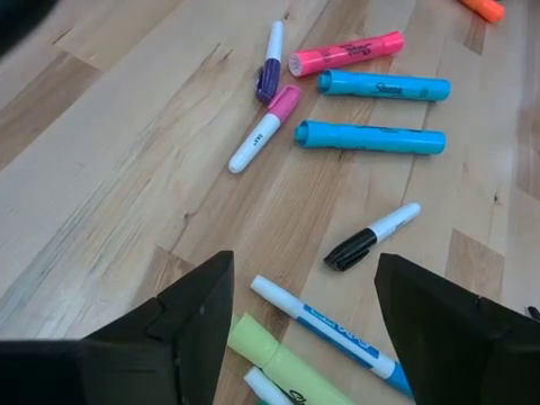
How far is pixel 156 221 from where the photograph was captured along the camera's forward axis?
20.6 cm

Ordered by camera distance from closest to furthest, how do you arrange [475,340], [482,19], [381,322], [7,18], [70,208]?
[475,340] < [70,208] < [381,322] < [7,18] < [482,19]

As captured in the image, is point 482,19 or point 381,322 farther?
point 482,19

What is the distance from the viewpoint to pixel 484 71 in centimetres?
37.0

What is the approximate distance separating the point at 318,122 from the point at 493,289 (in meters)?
0.169

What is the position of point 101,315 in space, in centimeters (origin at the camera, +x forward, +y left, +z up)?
(17.8, 8.2, -5.5)

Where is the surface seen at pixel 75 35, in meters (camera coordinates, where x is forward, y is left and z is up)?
(0.247, 0.131, 0.113)

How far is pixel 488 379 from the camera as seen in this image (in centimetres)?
6.0

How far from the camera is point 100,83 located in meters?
0.235

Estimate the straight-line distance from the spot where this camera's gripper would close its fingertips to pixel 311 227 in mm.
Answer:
124

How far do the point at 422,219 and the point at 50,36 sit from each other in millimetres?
283

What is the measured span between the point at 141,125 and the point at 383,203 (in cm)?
17.1

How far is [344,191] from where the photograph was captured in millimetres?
252

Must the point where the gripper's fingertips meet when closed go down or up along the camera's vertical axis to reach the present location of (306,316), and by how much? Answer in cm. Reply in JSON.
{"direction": "down", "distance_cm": 4.2}

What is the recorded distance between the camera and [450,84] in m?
0.343

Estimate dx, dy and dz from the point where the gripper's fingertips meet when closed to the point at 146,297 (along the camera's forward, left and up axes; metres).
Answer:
(0.078, 0.075, -0.029)

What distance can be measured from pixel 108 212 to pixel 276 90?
144 mm

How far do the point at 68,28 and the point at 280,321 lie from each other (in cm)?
23.7

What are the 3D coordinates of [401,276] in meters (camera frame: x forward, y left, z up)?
(0.090, -0.033, -0.018)

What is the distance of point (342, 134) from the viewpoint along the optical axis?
0.254m

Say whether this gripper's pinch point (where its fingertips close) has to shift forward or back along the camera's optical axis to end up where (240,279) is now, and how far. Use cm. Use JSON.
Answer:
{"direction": "forward", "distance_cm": 9.5}

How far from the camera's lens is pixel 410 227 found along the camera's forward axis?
0.834ft

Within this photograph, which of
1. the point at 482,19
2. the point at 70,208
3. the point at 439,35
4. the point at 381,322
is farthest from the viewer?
the point at 482,19

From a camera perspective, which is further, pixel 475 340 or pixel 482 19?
pixel 482 19

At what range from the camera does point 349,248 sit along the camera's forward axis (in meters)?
0.221

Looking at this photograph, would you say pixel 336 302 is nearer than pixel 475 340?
No

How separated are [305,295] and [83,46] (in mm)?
217
